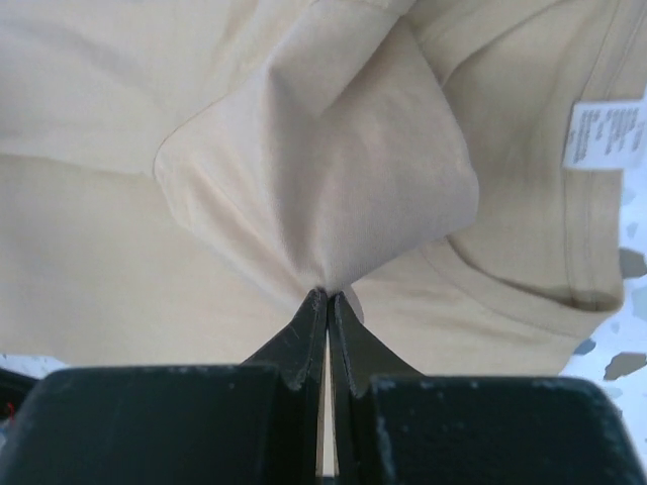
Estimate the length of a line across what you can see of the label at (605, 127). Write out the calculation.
Physical size ~ 3.1 cm
Edges: (605, 102), (605, 169)
Size in the image = 169 - 102 = 67 px
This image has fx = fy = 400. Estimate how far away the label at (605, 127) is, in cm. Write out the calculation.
Depth = focal length * physical size / size in the image = 400 * 3.1 / 67 = 18.5 cm
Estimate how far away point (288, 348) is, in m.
0.089
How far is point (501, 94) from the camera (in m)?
0.194
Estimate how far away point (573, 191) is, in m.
0.201
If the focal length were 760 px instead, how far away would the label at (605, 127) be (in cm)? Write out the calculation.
Depth = focal length * physical size / size in the image = 760 * 3.1 / 67 = 35.2 cm
